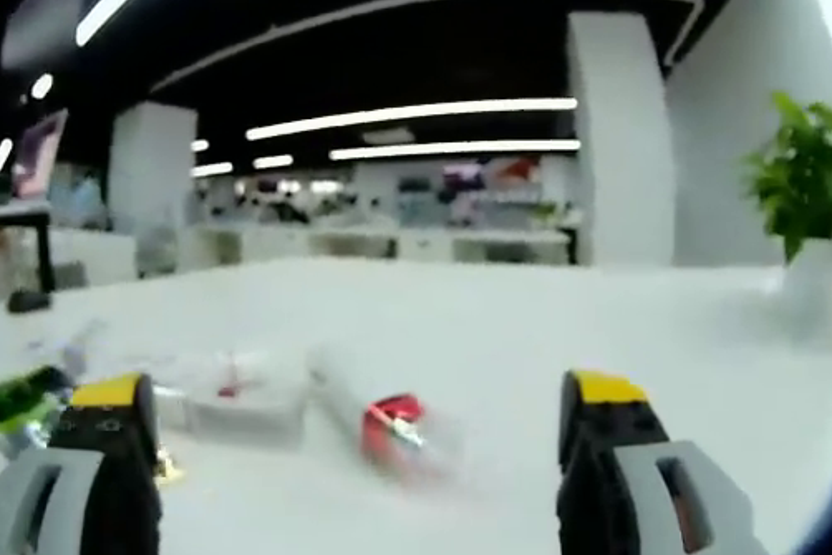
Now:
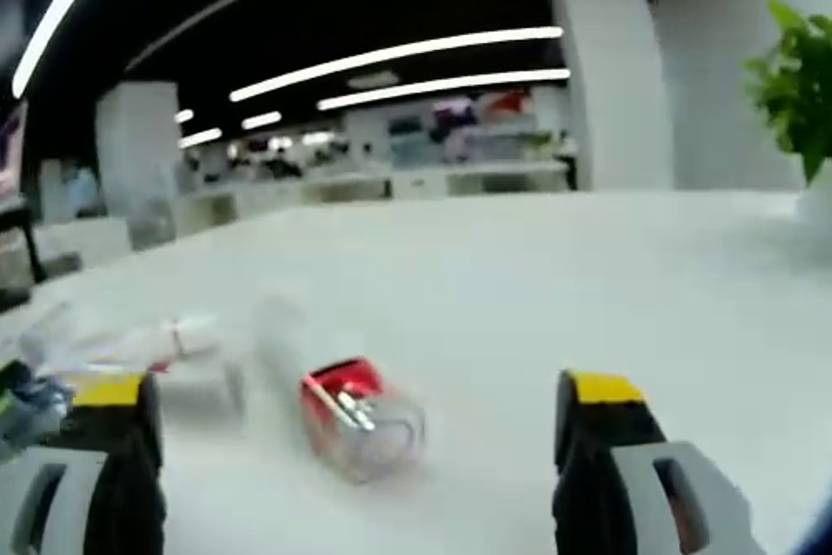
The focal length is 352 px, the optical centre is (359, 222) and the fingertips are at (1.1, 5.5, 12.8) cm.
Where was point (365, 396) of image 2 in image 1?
[415, 420]
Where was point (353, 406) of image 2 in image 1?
[406, 429]
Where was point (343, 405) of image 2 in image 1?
[398, 429]
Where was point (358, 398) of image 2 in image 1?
[410, 422]
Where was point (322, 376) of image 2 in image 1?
[381, 407]
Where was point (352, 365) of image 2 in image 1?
[403, 399]
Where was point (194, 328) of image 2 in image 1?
[250, 364]
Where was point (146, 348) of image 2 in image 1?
[199, 375]
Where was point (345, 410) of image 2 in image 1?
[401, 431]
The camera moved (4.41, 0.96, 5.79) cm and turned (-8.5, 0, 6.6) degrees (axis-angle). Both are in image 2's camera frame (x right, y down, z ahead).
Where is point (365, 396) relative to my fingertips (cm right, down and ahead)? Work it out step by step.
Match in image 1: (415, 420)
Lens distortion: too large to triangulate
Estimated depth ≈ 14.6 cm
Right of the camera ≈ 0.3 cm
Down from the camera ≈ 7.9 cm
From the fingertips = (right, down, depth) - fingertips = (0.3, 7.9, 14.6) - (1.1, 5.5, 12.8) = (-0.8, 2.4, 1.8) cm
Between the fingers? no
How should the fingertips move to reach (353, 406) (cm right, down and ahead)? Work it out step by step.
Match in image 1: (406, 429)
Lens distortion: too large to triangulate
Estimated depth ≈ 14.0 cm
Right of the camera ≈ -0.3 cm
Down from the camera ≈ 8.2 cm
From the fingertips = (right, down, depth) - fingertips = (-0.3, 8.2, 14.0) - (1.1, 5.5, 12.8) = (-1.4, 2.7, 1.2) cm
Between the fingers? no
